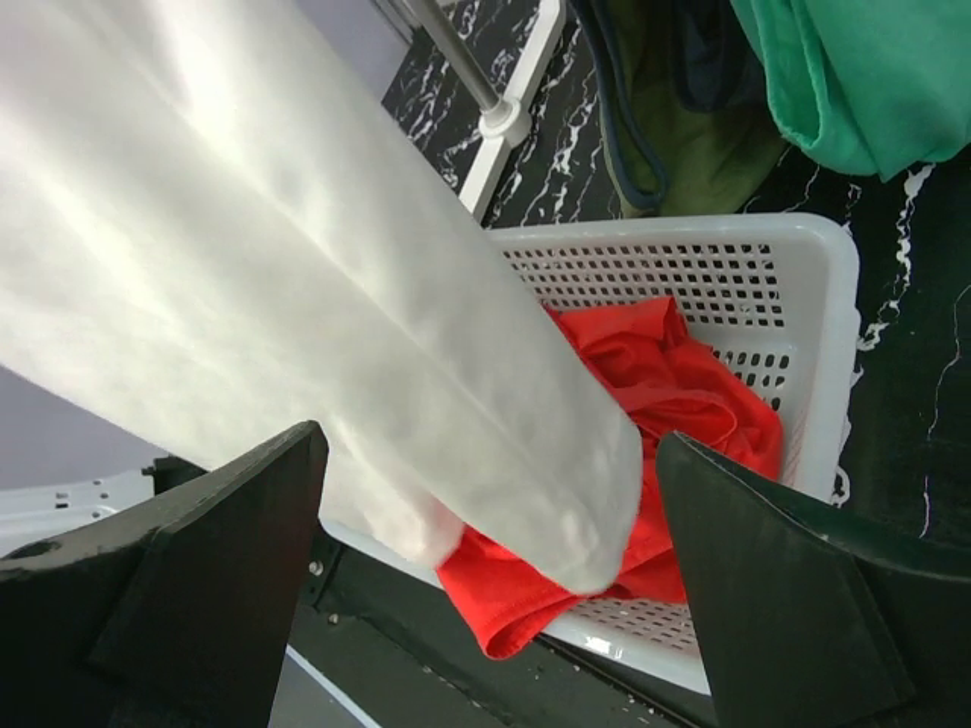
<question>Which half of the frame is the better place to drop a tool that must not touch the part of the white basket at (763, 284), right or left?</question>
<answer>left</answer>
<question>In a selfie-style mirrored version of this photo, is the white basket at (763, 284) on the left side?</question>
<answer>yes</answer>
